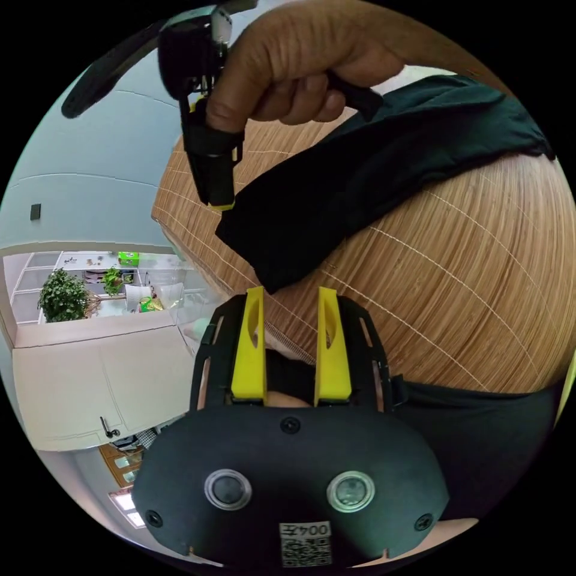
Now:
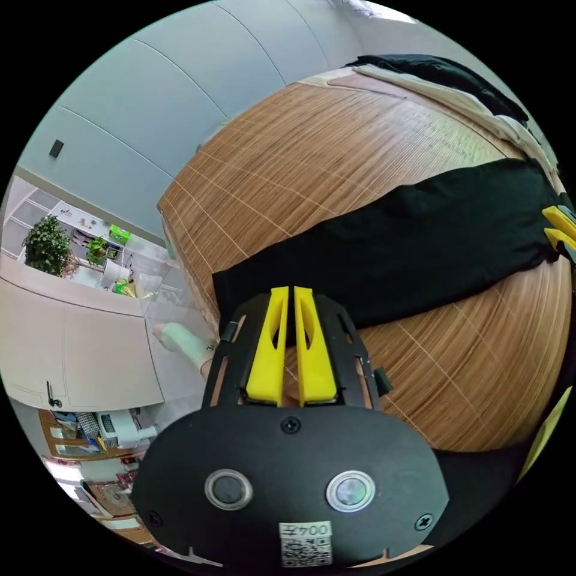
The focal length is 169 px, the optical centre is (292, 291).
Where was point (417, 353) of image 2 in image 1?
[451, 284]
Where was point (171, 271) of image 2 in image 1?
[188, 274]
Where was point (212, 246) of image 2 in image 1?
[211, 232]
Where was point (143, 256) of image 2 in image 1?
[159, 270]
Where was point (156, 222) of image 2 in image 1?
[159, 234]
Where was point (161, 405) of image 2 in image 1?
hidden
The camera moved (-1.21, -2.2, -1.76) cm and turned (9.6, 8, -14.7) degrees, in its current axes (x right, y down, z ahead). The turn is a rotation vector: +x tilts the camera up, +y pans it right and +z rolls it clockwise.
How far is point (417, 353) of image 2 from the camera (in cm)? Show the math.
Same point in image 1: (451, 284)
Lens distortion: too large to triangulate
Depth: about 19.4 cm
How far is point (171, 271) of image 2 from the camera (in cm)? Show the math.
Same point in image 1: (188, 274)
Lens distortion: too large to triangulate
Depth: about 170.8 cm
